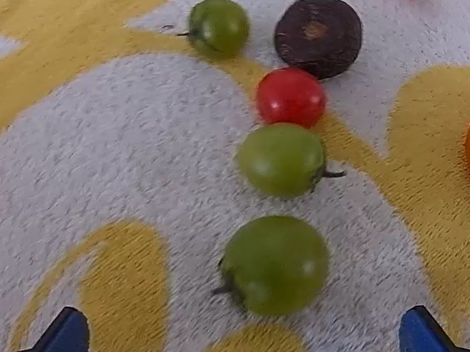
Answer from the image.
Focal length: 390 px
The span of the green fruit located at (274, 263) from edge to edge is 3 cm.
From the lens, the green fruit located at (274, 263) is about 11 cm away.
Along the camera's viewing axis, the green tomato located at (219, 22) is 16 cm out.
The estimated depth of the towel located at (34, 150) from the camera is 16 cm.
